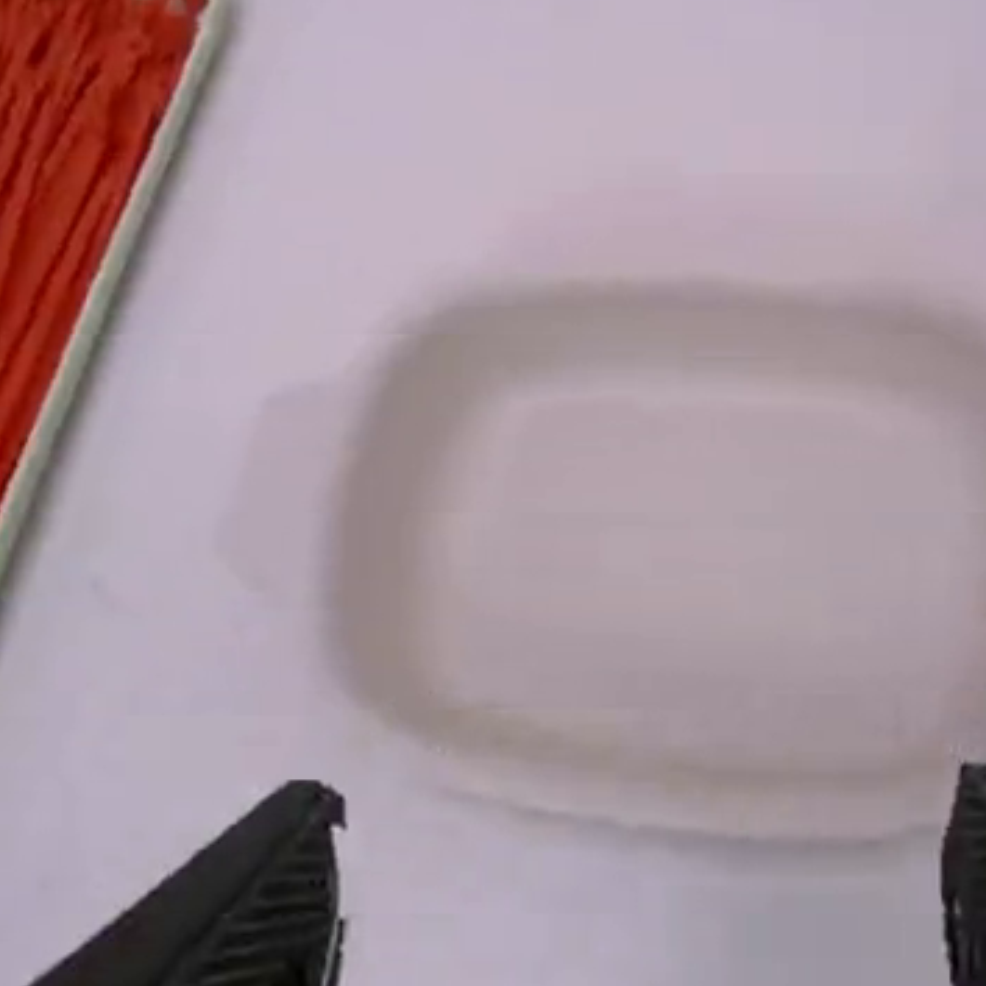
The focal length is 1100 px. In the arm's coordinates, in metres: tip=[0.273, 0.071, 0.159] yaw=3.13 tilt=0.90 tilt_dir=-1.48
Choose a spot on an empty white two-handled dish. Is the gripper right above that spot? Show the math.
Empty white two-handled dish: pixel (711, 550)
Spot straight below the gripper: (748, 908)
Offset right in the picture ≈ -0.006 m
Offset up in the picture ≈ 0.093 m
Picture right, in the arm's axes = (cos(yaw), sin(yaw)) = (cos(3.13), sin(3.13)) = (-1.000, 0.012)
Picture up, in the arm's axes = (-sin(yaw), cos(yaw)) = (-0.012, -1.000)
Move = offset right × picture right + offset up × picture up = -0.006 × (-1.000, 0.012) + 0.093 × (-0.012, -1.000) = (0.005, -0.093) m
Goal = tip + move = (0.273, 0.071) + (0.005, -0.093) = (0.278, -0.022) m
Length of the move = √(0.005² + (-0.093)²) = 0.093 m
Lined up (within 0.02 m)? 0.093 ≥ 0.02, so no
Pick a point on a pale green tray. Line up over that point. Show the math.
Pale green tray: pixel (15, 508)
Spot straight below the gripper: (748, 908)
Offset right in the picture ≈ -0.217 m
Offset up in the picture ≈ 0.111 m
Picture right, in the arm's axes = (cos(yaw), sin(yaw)) = (cos(3.13), sin(3.13)) = (-1.000, 0.012)
Picture up, in the arm's axes = (-sin(yaw), cos(yaw)) = (-0.012, -1.000)
Move = offset right × picture right + offset up × picture up = -0.217 × (-1.000, 0.012) + 0.111 × (-0.012, -1.000) = (0.216, -0.114) m
Goal = tip + move = (0.273, 0.071) + (0.216, -0.114) = (0.489, -0.043) m
Length of the move = √(0.216² + (-0.114)²) = 0.244 m
Lined up to begin with (within 0.02 m)? 0.244 ≥ 0.02, so no
